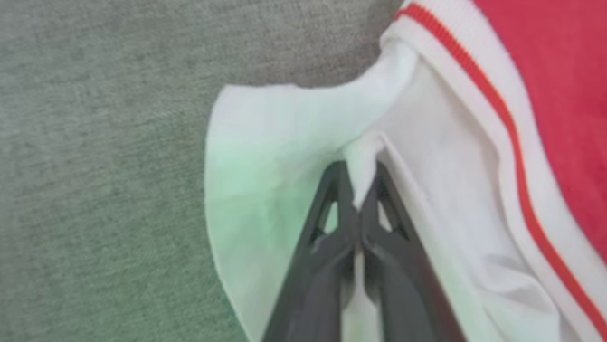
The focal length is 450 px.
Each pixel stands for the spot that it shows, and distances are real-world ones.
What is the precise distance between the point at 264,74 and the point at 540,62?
71mm

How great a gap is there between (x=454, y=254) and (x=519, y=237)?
18 millimetres

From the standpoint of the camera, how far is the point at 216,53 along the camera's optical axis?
10.7 cm

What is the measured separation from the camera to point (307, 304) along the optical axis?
6.9 centimetres

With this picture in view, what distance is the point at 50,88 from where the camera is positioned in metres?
0.109

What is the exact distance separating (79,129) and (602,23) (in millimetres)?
136

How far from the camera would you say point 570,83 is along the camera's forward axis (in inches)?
4.25

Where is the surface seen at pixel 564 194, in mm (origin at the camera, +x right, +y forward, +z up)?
(68, 110, -7)

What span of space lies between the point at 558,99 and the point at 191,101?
9.4 cm

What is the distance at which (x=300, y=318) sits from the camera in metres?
0.067

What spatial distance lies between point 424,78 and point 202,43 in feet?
0.179

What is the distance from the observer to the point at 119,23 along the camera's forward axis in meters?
0.107

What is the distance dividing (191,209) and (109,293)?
28 millimetres

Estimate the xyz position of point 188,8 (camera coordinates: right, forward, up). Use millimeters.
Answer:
(-28, 106, 39)

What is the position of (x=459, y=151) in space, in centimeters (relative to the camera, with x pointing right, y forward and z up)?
(3.8, 10.8, 0.5)

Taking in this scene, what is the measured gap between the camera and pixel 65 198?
0.366 ft

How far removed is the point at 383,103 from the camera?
10.1cm

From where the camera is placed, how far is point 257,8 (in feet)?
0.346
